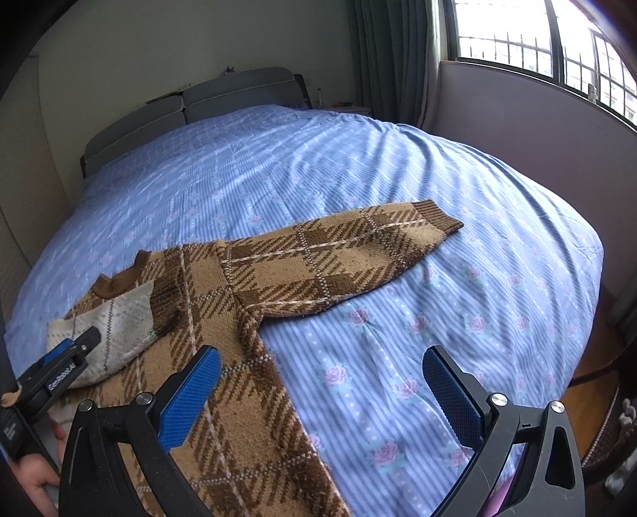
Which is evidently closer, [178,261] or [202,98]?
[178,261]

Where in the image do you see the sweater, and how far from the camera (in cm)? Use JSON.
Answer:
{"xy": [254, 318], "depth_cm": 22.3}

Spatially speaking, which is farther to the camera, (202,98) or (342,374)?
(202,98)

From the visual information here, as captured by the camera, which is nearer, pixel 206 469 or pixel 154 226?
pixel 206 469

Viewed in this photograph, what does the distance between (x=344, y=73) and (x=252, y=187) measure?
2.212 metres

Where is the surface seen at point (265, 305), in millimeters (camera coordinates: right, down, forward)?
(-55, 31, 235)

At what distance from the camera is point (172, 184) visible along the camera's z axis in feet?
1.793

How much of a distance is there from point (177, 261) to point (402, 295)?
295mm

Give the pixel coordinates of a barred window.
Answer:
[537,35]

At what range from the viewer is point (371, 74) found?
1.530 meters

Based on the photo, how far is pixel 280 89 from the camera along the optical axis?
1.458 meters

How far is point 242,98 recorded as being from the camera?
53.74 inches

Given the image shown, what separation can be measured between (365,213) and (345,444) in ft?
0.938

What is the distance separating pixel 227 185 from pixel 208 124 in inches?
45.14

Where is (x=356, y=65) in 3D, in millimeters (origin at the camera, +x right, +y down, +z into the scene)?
(316, -1938, 1645)

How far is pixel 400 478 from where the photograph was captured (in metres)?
0.135

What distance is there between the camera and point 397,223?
321mm

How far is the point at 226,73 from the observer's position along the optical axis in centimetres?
139.3

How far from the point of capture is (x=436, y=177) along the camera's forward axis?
1.373 feet

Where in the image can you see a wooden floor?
(589, 381)
